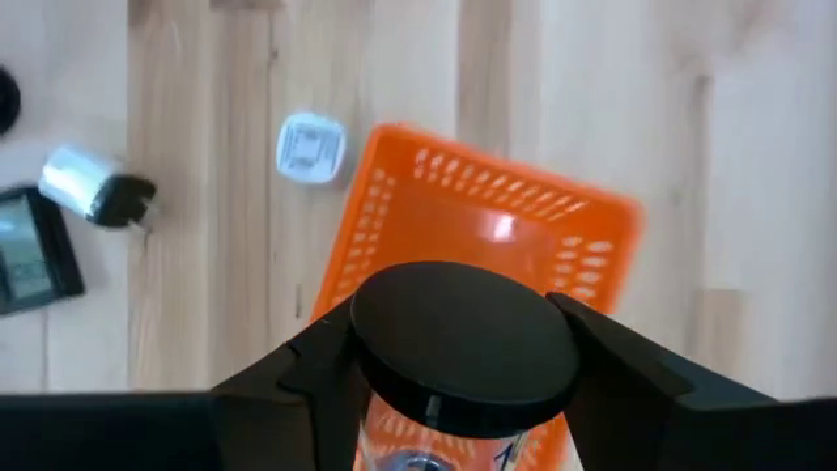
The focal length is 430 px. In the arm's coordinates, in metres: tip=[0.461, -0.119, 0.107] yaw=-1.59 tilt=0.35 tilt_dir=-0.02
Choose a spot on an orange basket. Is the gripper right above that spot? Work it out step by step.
Orange basket: at (454, 204)
Where the gripper would land: (459, 311)
Error right in the image ≈ 0.007 m
Error up in the image ≈ 0.035 m
Image right, in the arm's axes = (cos(yaw), sin(yaw)) = (cos(-1.59), sin(-1.59)) = (-0.019, -1.000)
Image up, in the arm's axes = (-sin(yaw), cos(yaw)) = (1.000, -0.019)
Move = error right × image right + error up × image up = 0.007 × (-0.019, -1.000) + 0.035 × (1.000, -0.019) = (0.035, -0.008) m
Goal = tip + move = (0.461, -0.119) + (0.035, -0.008) = (0.496, -0.127) m
Distance to move = √(0.035² + (-0.008)²) = 0.036 m
Lined up (within 0.02 m)? 0.036 ≥ 0.02, so no
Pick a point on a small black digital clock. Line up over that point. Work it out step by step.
Small black digital clock: at (39, 267)
Where the gripper would land: (459, 311)
Error right in the image ≈ -0.205 m
Error up in the image ≈ 0.003 m
Image right, in the arm's axes = (cos(yaw), sin(yaw)) = (cos(-1.59), sin(-1.59)) = (-0.019, -1.000)
Image up, in the arm's axes = (-sin(yaw), cos(yaw)) = (1.000, -0.019)
Move = error right × image right + error up × image up = -0.205 × (-0.019, -1.000) + 0.003 × (1.000, -0.019) = (0.007, 0.205) m
Goal = tip + move = (0.461, -0.119) + (0.007, 0.205) = (0.468, 0.086) m
Distance to move = √(0.007² + 0.205²) = 0.205 m
Lined up to begin with (within 0.02 m)? 0.205 ≥ 0.02, so no
